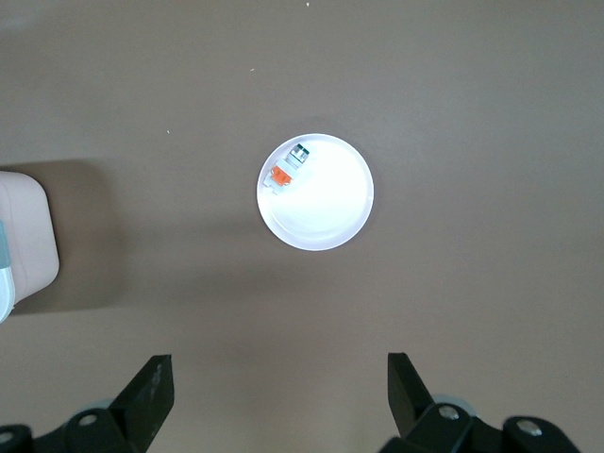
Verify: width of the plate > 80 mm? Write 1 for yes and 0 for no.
1

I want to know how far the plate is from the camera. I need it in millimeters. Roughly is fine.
596 mm

